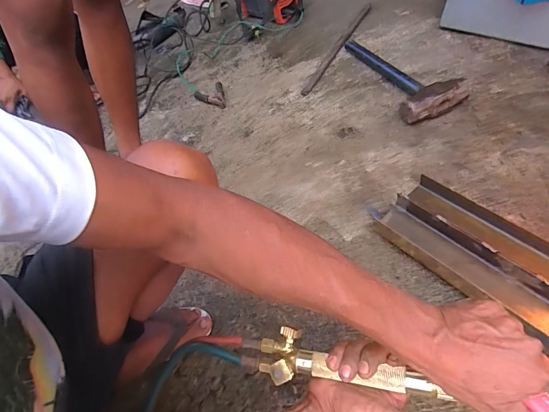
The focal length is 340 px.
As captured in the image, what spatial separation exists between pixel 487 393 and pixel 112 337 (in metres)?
0.388

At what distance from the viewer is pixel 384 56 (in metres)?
1.009

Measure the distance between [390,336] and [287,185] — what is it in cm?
54.8

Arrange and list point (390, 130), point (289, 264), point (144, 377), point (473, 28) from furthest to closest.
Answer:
1. point (473, 28)
2. point (390, 130)
3. point (144, 377)
4. point (289, 264)

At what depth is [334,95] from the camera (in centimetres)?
95.7

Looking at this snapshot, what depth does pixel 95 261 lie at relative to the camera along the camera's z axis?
1.135 ft

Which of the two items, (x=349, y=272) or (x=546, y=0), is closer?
(x=349, y=272)

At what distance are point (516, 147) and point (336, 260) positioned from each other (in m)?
0.627

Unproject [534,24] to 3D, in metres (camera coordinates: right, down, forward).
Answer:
(0.663, -0.464, 0.891)

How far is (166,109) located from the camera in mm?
1103

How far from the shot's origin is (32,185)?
0.188 m

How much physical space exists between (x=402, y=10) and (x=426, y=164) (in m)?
0.686

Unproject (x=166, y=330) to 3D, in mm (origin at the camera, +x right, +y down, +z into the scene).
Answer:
(-186, 213, 578)

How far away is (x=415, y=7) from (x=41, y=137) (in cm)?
127.3

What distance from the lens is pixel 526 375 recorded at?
28.3cm

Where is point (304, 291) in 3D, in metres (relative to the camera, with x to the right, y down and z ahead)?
(0.025, 0.073, 0.291)

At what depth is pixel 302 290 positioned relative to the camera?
0.291 metres

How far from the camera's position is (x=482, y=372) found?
0.290 metres

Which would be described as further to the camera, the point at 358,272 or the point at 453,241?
the point at 453,241

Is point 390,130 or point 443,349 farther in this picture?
point 390,130

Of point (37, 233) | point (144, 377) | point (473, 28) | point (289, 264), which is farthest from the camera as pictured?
point (473, 28)

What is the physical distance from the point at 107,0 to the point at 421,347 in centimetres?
71.1

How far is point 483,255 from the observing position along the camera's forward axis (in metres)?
0.561
